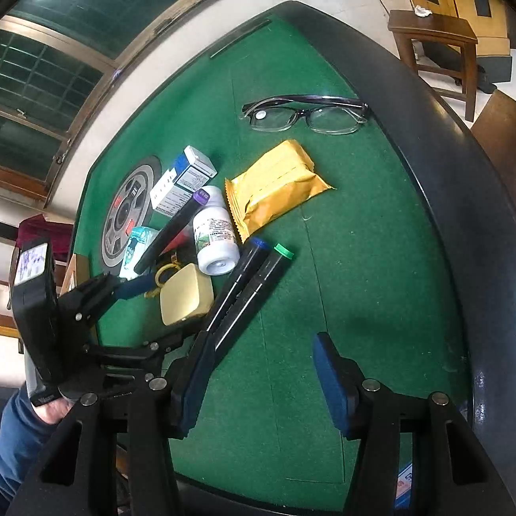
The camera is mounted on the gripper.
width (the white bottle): 34 mm
